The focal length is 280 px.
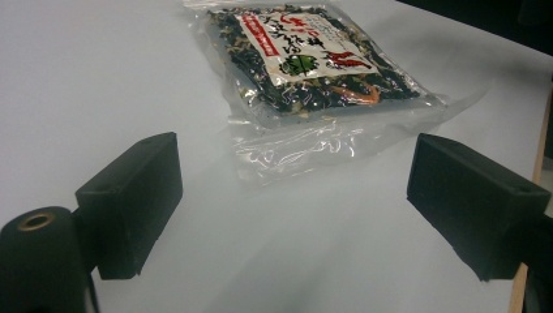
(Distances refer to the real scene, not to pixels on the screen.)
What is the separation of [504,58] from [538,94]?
0.079 m

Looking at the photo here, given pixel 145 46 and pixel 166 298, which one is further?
pixel 145 46

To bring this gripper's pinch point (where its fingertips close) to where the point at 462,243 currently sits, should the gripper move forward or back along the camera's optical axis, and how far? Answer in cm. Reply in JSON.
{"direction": "back", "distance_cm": 3.3}

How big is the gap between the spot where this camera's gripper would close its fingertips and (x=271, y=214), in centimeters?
5.9

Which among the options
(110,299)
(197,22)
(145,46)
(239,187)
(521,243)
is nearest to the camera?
(521,243)

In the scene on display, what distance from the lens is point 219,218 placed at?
0.487ft

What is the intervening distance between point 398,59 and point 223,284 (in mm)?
285

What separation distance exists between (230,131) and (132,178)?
0.416 ft

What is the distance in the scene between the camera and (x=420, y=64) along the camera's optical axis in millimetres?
301

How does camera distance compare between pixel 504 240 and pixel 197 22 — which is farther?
pixel 197 22

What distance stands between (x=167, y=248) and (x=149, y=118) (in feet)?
0.327

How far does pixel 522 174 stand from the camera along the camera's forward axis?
0.661 ft

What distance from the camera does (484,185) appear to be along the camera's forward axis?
0.068m

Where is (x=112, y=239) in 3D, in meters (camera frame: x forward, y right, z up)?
(0.067, -0.039, -0.020)

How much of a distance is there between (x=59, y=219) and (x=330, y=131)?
0.172m

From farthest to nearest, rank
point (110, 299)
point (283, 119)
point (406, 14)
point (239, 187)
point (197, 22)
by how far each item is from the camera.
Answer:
1. point (406, 14)
2. point (197, 22)
3. point (283, 119)
4. point (239, 187)
5. point (110, 299)

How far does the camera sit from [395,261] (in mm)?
144

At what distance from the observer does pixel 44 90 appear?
0.201 meters

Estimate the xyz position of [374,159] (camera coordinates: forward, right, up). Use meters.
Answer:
(0.193, 0.067, -0.002)

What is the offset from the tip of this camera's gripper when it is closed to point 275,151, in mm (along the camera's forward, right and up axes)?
(78, -5, -2)

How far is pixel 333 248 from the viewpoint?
5.70 inches

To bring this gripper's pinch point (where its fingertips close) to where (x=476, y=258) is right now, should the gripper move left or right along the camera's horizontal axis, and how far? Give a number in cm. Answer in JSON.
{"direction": "right", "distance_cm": 4.6}

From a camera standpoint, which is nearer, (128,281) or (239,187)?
(128,281)

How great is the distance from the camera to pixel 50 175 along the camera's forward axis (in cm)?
15.4

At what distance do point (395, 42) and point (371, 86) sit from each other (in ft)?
0.455

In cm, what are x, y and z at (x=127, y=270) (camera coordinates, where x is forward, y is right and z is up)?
(6.9, -3.6, -2.8)

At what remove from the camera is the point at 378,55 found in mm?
272
